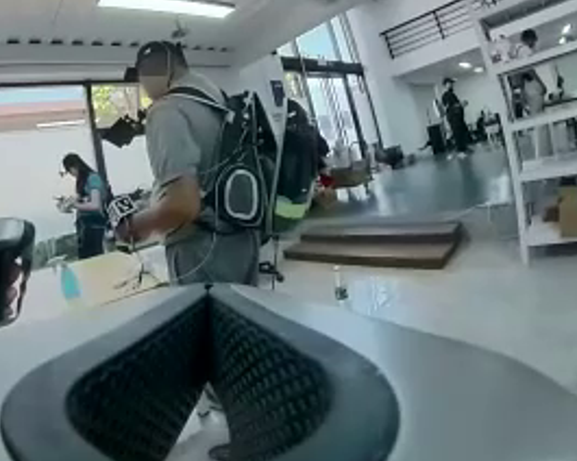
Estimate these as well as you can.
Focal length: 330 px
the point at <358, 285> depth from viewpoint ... 289.1 centimetres.
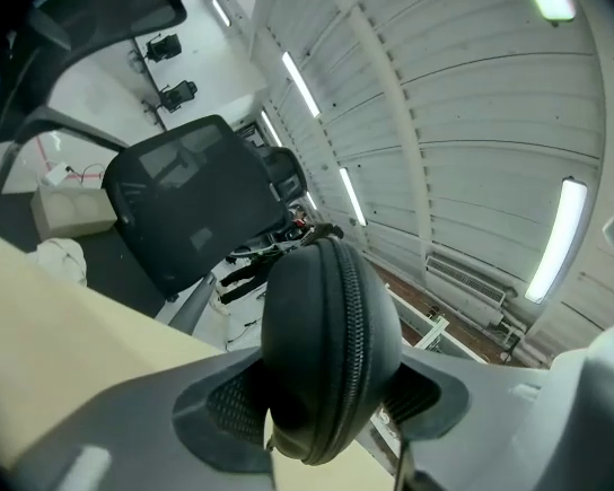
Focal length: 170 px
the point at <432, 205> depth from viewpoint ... 199.3 centimetres.
